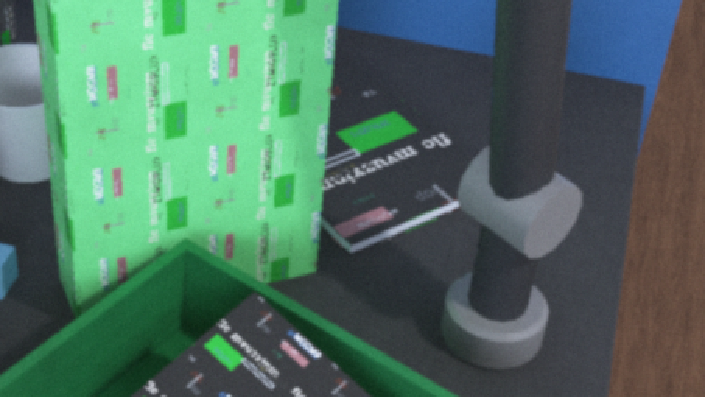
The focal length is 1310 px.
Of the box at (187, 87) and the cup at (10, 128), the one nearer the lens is the box.
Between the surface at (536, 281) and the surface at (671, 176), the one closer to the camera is the surface at (536, 281).
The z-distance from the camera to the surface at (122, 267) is 35.4 in.
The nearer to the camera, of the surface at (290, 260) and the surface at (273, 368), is the surface at (273, 368).
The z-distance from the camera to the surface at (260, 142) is 34.6 in.
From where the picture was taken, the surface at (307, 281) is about 38.3 in away.
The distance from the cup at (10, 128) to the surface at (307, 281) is 10.0 in.
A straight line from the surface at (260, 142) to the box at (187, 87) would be 3.0 in long.
